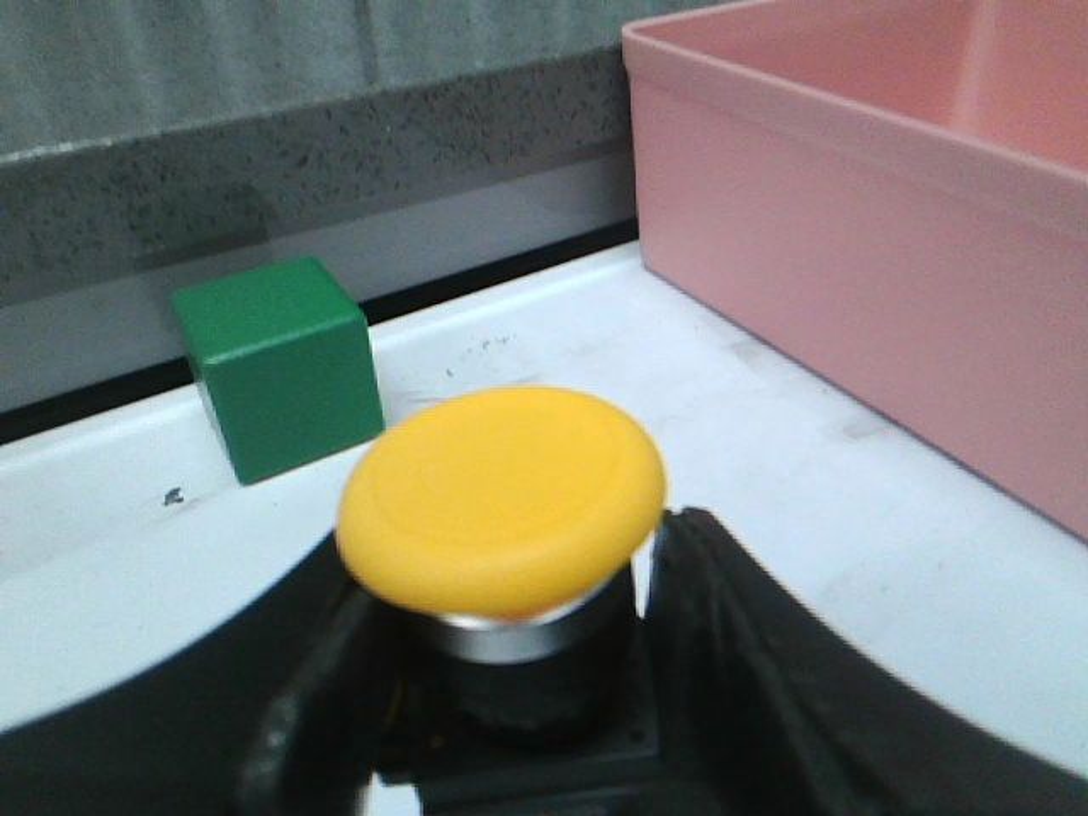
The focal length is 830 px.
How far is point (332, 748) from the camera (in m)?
0.078
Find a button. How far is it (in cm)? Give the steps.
Position in the image: (504, 500)
Endpoints: (342, 502), (662, 502)
Size in the image = 662 - 342 = 320 px
Actual size ~ 3.6 cm
Distance from the camera = focal length * actual size / size in the image = 830 * 3.6 / 320 = 9.3 cm
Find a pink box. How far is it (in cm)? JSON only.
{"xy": [862, 170], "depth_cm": 24.6}
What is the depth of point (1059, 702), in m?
0.195
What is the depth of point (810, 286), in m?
0.284
